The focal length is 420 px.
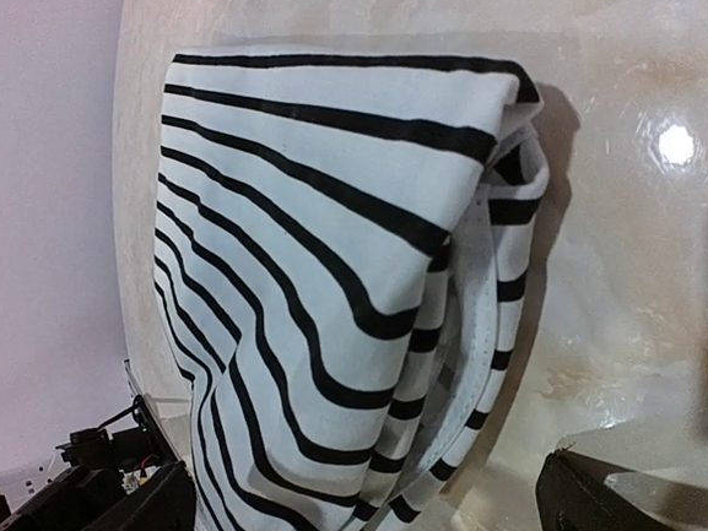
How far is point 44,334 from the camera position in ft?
1.899

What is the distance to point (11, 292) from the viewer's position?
533 millimetres

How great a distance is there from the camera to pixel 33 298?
56.1 cm

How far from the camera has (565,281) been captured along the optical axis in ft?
0.290

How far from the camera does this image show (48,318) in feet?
1.907

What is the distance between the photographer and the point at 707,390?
0.063 meters

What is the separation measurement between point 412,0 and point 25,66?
710mm

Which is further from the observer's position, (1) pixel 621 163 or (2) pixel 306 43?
(2) pixel 306 43

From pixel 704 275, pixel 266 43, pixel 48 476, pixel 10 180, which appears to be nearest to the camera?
pixel 704 275

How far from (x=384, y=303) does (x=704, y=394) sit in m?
0.072

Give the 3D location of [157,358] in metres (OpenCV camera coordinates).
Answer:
(-0.222, 0.104, 0.430)

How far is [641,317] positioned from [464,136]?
0.055m

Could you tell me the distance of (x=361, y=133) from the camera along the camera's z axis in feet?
0.281

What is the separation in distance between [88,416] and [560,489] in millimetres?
818

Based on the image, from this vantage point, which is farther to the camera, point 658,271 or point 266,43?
point 266,43

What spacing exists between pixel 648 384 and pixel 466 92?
0.072 m

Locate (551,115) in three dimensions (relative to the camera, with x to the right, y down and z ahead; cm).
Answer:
(4.6, -3.5, 8.6)

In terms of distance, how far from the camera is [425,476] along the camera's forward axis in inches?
4.06

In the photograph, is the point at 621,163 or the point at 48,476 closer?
the point at 621,163

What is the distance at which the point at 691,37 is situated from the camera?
0.056m

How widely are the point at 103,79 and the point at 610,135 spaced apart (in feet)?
2.465

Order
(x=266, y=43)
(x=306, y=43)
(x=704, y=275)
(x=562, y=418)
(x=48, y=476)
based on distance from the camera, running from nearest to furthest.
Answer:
(x=704, y=275), (x=562, y=418), (x=306, y=43), (x=266, y=43), (x=48, y=476)

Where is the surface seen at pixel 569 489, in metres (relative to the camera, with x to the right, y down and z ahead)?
(0.048, 0.050, 0.075)
